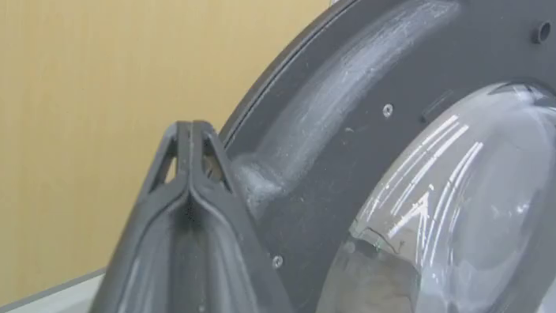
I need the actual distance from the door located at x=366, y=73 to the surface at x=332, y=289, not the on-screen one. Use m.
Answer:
I get 0.135 meters.
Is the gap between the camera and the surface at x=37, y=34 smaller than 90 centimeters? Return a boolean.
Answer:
true
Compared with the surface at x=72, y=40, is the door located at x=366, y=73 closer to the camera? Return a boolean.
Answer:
true
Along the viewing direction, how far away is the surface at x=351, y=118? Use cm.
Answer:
Depth: 22.6 centimeters.
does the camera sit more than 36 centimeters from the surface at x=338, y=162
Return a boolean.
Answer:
false
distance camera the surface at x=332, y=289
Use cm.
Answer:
Estimated at 26.2 centimeters.
